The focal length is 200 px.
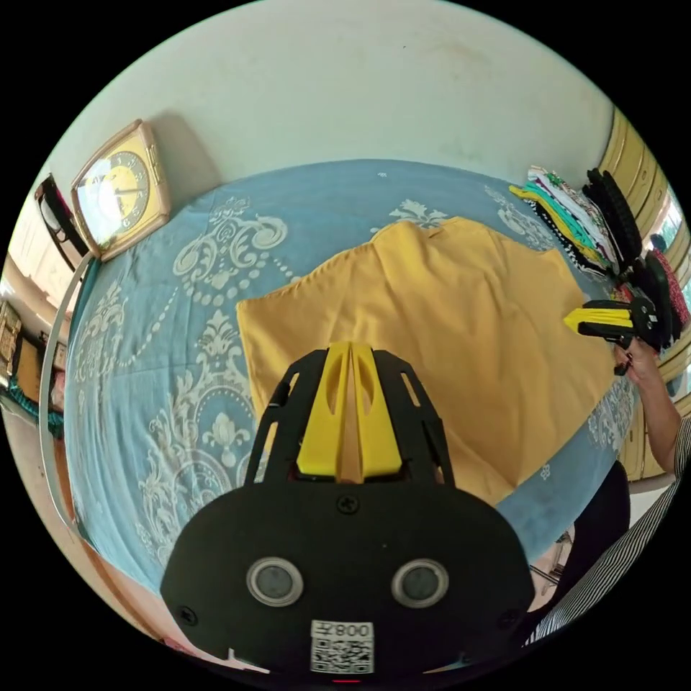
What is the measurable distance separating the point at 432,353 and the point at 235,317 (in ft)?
1.039

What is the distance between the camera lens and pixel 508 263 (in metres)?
0.332

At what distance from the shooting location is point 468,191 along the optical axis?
48.8 cm

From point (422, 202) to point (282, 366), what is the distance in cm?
53.1

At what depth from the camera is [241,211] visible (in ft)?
1.354

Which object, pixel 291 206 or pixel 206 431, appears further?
pixel 291 206

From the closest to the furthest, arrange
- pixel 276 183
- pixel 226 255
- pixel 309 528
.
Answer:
1. pixel 309 528
2. pixel 226 255
3. pixel 276 183

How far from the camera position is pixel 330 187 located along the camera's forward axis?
1.457 feet

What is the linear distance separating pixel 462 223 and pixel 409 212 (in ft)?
0.419

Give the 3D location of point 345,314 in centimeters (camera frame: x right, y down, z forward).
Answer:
(-0.5, -5.6, 29.8)

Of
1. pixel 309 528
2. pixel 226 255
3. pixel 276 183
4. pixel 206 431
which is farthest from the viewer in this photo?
pixel 276 183

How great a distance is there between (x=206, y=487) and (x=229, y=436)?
92mm

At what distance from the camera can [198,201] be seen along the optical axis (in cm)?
45.3

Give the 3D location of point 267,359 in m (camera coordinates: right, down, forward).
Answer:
(-0.109, 0.010, 0.260)

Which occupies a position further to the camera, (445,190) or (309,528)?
(445,190)

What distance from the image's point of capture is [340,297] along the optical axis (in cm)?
30.6

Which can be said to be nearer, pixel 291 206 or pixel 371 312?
pixel 371 312

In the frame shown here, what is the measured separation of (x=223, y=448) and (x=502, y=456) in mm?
402

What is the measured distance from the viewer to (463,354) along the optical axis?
271 mm

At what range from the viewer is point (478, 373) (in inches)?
10.30

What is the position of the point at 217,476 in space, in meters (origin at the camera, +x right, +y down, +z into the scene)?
(-0.184, 0.175, 0.216)

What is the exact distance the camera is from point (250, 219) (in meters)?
0.400

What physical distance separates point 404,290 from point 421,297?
3.0 centimetres
